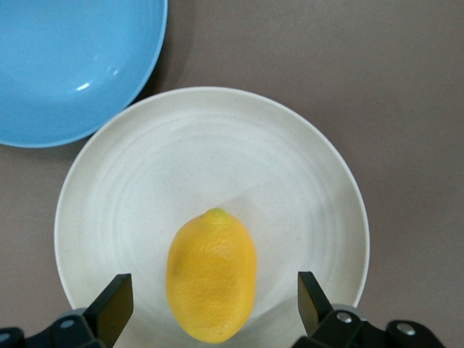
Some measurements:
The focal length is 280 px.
Where would the lemon be in the camera's coordinate system (x forward, y left, z up)? Give x, y, z in millimeters. -> (177, 14, -52)
